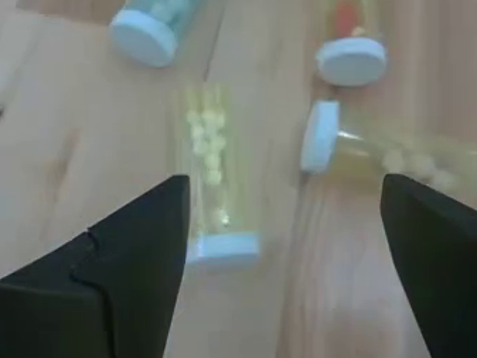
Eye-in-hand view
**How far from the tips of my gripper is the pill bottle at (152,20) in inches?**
My estimate: 3.7 inches.

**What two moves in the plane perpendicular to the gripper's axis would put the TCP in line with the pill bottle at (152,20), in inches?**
Move 1.8 inches to the left and 1.1 inches up.

